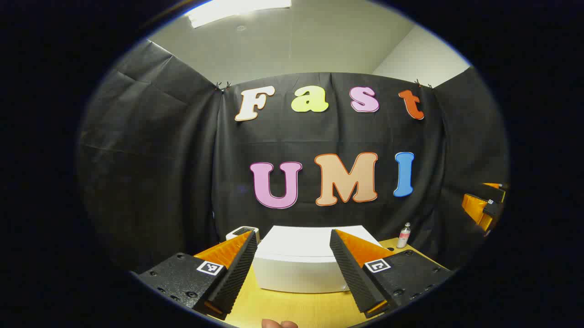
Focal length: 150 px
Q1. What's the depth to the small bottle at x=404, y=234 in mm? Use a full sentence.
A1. The z-distance from the camera to the small bottle at x=404, y=234 is 505 millimetres.

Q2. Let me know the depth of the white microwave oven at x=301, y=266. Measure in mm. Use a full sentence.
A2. Seen from the camera, the white microwave oven at x=301, y=266 lies at a depth of 302 millimetres.

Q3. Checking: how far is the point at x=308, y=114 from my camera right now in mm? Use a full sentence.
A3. Looking through the camera, the point at x=308, y=114 is about 811 millimetres away.

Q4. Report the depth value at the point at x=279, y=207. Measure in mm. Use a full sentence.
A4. The distance between the lens and the point at x=279, y=207 is 773 millimetres.

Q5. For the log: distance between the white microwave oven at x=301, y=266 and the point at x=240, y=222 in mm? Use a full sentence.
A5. The distance of the white microwave oven at x=301, y=266 from the point at x=240, y=222 is about 613 millimetres.

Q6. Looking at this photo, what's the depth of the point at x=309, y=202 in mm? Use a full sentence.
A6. Measured from the camera, the point at x=309, y=202 is 743 millimetres away.

